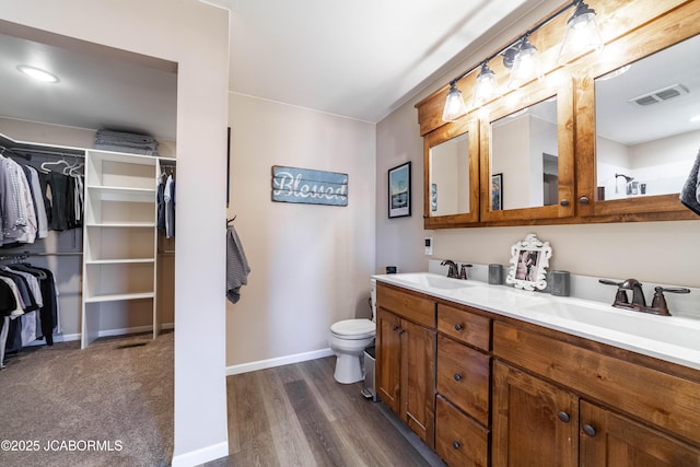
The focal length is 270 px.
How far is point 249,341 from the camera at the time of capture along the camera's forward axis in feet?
7.83

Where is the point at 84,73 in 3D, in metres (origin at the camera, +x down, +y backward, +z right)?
(-1.20, -2.02, -1.99)

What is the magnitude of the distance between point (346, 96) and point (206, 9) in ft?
4.00

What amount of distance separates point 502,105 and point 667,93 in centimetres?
66

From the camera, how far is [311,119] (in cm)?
264

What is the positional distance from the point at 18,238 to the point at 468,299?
3.56 m

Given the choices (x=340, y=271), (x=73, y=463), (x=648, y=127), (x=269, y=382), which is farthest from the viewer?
(x=340, y=271)

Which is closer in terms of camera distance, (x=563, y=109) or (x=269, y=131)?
(x=563, y=109)

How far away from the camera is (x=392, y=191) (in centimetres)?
265

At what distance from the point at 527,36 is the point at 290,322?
2615 mm

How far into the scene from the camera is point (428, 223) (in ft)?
6.87

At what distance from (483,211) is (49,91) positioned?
3.58 metres

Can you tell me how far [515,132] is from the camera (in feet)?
5.06

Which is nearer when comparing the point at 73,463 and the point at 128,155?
the point at 73,463

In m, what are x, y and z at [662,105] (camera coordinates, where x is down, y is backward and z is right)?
(-0.50, -1.06, 1.23)

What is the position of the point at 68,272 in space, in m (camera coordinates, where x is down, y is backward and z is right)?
(0.44, -3.00, -3.14)

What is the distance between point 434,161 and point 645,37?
116cm

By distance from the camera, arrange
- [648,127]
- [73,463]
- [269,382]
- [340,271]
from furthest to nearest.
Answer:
1. [340,271]
2. [269,382]
3. [73,463]
4. [648,127]

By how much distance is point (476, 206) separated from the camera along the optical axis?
67.6 inches

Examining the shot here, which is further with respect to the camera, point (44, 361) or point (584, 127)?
point (44, 361)

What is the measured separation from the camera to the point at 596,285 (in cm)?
121

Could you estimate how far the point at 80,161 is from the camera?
3.05 m

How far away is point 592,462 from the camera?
2.64ft
